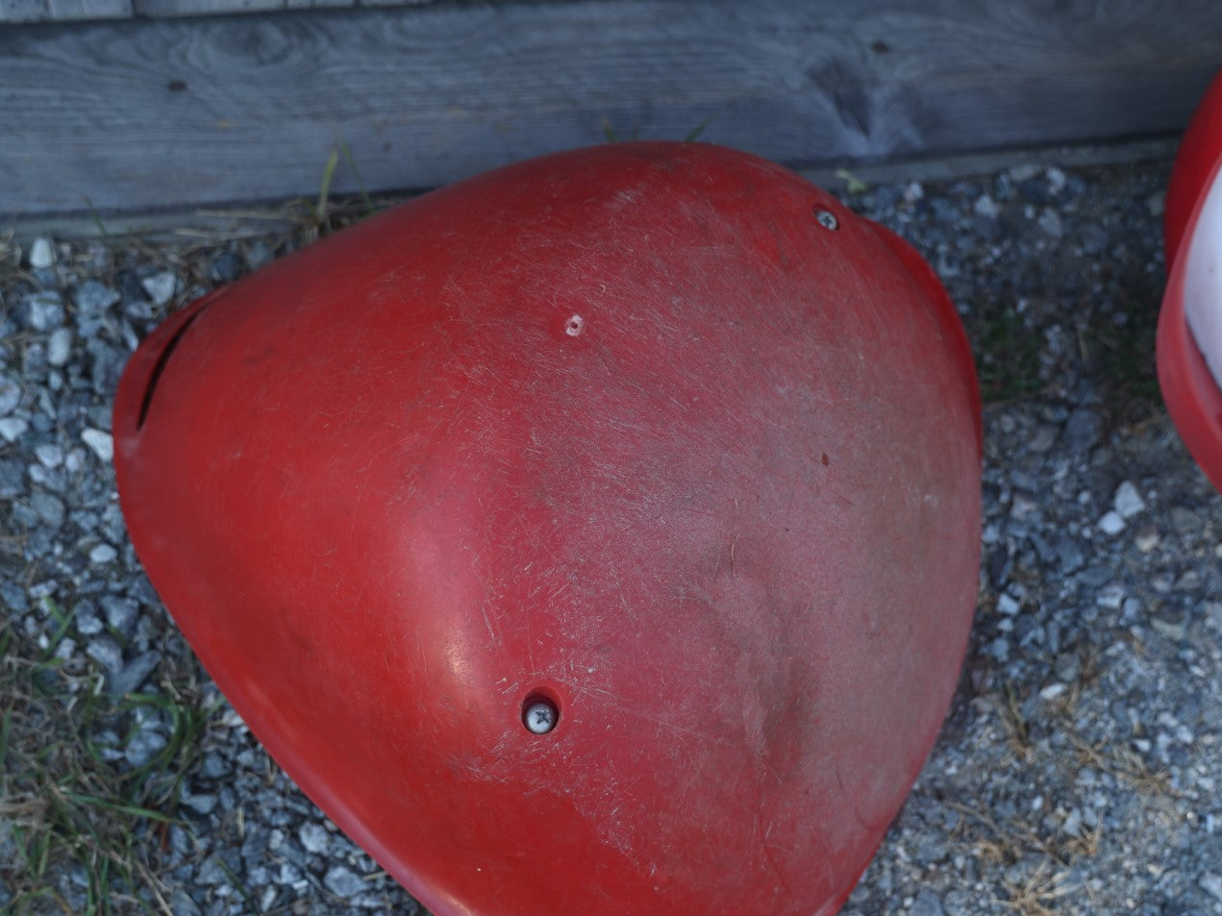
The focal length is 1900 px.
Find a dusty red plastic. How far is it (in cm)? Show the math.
Location: (579, 552)
Opposite edges: (311, 249), (860, 868)
Apparent span = √((860 − 311)² + (868 − 249)²) = 827 px
True span ≈ 41.0 cm
Depth = focal length × true span / apparent span = 1900 × 41.0 / 827 = 94.2 cm
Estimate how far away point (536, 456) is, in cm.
89.8
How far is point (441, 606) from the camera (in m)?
0.90
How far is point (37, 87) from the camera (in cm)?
116.0
